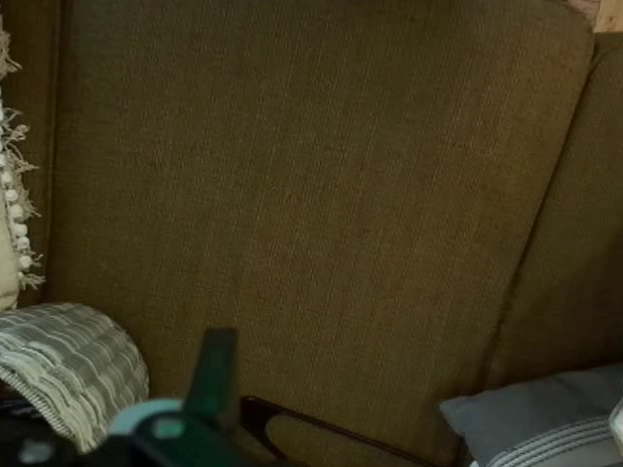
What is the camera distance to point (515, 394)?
2.570ft

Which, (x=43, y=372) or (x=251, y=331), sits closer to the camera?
(x=43, y=372)

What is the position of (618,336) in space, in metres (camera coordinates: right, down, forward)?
(0.332, 0.112, 0.792)

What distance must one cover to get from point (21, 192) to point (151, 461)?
0.73 m

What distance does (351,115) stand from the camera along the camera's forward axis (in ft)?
2.48

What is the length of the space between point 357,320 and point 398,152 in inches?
7.36

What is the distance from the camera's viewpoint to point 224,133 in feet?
2.52

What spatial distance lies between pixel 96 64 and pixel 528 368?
22.48 inches

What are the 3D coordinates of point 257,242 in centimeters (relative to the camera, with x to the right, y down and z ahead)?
(-5.8, 1.1, 78.6)

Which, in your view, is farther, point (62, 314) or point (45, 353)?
point (62, 314)

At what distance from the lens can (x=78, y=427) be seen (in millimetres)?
587

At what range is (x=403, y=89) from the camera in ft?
2.46

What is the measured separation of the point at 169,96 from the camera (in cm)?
77.0

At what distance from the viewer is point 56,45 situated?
0.79m

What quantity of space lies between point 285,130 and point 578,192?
1.026 feet

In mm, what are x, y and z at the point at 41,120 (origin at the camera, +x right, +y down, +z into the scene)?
(-290, -121, 787)

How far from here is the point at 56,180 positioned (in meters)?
0.81

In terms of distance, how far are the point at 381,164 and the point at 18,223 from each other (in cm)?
38.6

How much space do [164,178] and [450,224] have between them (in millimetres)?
309

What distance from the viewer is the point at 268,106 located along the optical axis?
760 millimetres

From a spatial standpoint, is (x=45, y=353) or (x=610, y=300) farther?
(x=610, y=300)
